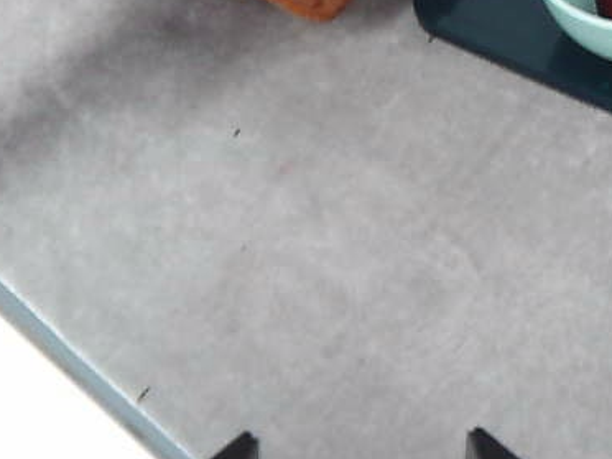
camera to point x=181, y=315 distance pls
~39.6 cm

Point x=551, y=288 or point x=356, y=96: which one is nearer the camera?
Point x=551, y=288

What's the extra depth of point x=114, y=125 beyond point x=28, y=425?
~7.6 cm

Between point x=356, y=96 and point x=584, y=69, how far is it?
~12.1 cm

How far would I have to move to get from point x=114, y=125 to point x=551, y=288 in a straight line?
~28.9 cm

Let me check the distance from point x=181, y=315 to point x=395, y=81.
~17.2 cm

